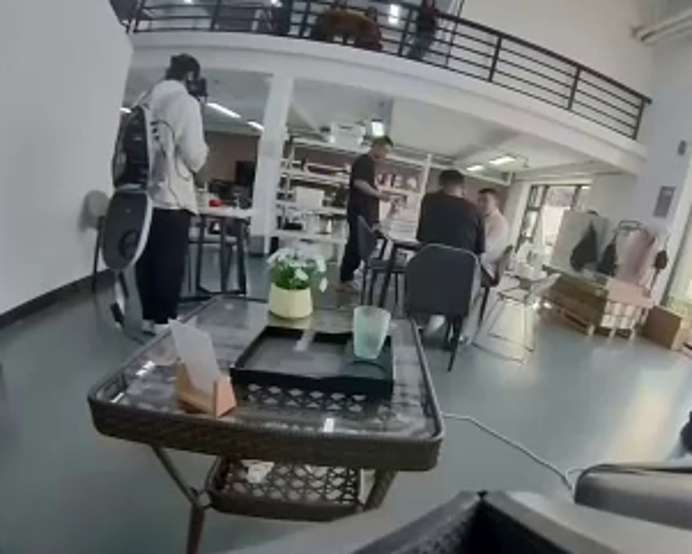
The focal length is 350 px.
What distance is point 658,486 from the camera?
0.06 m

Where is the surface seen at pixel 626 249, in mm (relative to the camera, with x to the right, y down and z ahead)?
(3827, -524, 3815)

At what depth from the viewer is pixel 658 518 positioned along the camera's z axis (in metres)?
0.05

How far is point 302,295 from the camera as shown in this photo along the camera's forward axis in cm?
100.1

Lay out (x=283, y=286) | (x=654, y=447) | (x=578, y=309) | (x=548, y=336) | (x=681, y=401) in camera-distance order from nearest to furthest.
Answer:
(x=283, y=286) → (x=654, y=447) → (x=681, y=401) → (x=548, y=336) → (x=578, y=309)

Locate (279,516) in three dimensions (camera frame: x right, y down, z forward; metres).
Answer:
(-0.193, 0.554, 0.746)

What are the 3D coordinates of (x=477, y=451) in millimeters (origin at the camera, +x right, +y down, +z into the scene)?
(556, 794, 1361)

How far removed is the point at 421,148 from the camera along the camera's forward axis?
229.68 inches

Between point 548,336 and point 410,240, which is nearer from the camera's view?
point 410,240

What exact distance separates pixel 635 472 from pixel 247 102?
6.12m

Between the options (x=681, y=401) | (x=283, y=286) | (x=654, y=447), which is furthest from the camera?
(x=681, y=401)

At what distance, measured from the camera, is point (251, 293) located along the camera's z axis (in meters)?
3.22

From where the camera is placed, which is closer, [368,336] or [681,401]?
[368,336]

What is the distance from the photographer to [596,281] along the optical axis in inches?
129.38

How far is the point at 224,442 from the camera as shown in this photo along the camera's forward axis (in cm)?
53.0

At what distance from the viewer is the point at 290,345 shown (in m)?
0.80

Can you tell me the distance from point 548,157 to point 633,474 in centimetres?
620.2

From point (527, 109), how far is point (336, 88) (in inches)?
100.18

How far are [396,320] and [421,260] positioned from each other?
2.963 feet

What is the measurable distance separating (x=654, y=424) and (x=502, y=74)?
183.21 inches

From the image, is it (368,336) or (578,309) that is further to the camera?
(578,309)

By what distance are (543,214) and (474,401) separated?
4.95m

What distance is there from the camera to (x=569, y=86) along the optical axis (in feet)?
13.31
